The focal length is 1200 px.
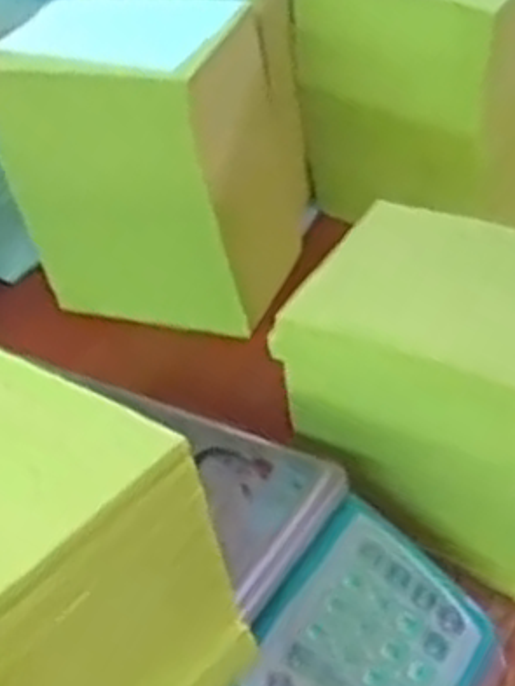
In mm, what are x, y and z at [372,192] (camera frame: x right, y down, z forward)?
(92, -119, 951)

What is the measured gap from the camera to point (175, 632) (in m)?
0.488

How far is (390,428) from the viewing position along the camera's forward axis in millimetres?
650

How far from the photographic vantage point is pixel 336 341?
0.628m

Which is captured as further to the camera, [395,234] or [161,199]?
[161,199]

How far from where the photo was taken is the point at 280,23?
860mm

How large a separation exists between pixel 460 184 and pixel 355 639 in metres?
0.454

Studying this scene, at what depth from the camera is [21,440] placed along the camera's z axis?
471 mm

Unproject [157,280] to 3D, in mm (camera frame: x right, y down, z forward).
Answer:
(-72, -45, 865)

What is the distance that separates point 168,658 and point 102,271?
43.7 cm

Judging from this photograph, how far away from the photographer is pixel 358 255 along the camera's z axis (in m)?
0.659

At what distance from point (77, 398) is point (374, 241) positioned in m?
0.237

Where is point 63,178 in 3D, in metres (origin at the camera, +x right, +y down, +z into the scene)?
(-0.133, -0.113, 0.827)

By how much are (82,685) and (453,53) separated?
1.775 ft

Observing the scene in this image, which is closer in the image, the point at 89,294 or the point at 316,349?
the point at 316,349

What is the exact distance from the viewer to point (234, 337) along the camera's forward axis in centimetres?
87.6

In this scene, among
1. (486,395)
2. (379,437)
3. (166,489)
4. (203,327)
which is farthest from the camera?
(203,327)

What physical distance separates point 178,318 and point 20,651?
18.59 inches

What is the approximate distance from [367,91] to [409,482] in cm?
33.9

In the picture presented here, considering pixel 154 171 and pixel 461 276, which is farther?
pixel 154 171

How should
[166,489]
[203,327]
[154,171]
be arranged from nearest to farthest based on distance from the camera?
[166,489]
[154,171]
[203,327]

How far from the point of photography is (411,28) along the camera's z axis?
0.826 meters

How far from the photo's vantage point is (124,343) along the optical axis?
0.908 m
